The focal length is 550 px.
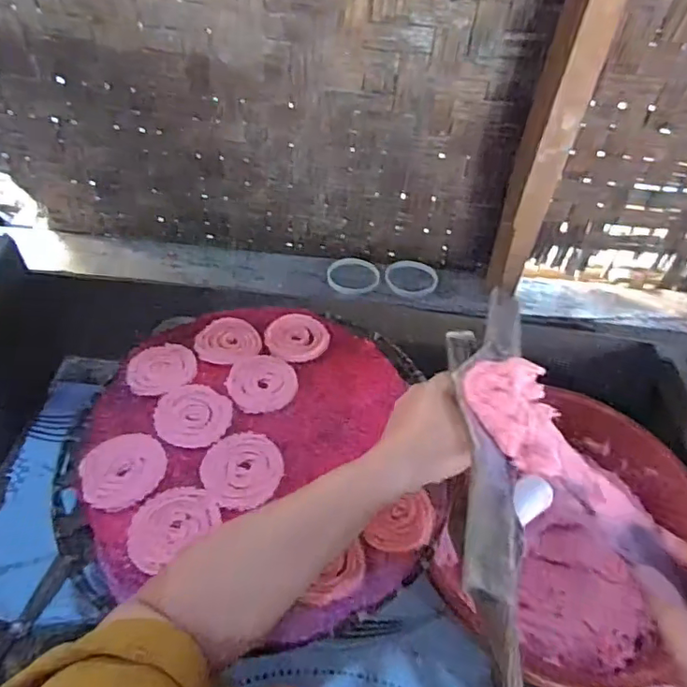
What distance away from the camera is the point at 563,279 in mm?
1000

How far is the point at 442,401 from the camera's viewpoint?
396 millimetres

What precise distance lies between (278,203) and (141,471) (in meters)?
0.527

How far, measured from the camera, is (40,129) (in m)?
0.854

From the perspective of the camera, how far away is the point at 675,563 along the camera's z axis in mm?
343

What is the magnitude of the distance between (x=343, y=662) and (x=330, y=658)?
0.016m

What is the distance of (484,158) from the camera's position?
0.827m

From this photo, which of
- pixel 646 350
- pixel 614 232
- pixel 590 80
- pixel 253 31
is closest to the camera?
pixel 590 80

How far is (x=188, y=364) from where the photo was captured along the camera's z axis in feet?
2.099

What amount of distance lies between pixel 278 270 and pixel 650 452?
24.97 inches

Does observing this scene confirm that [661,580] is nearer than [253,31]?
Yes

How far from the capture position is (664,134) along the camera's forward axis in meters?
0.788

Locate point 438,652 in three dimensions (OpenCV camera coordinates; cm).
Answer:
(10.9, 35.4, 62.7)

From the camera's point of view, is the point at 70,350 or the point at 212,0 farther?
the point at 70,350

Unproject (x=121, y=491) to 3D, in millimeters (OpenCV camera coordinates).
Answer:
(-214, 143, 528)

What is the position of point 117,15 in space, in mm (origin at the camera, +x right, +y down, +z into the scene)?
(-289, -419, 699)

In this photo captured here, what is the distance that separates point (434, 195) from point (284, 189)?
0.802ft

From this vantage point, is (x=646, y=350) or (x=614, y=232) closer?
(x=646, y=350)

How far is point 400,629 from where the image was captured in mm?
641

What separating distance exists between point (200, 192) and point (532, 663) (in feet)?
2.649

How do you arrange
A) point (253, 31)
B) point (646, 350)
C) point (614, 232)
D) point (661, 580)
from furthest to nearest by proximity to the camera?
point (614, 232) > point (646, 350) > point (253, 31) > point (661, 580)

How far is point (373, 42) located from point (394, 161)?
0.581 feet

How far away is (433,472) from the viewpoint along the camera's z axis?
1.231ft
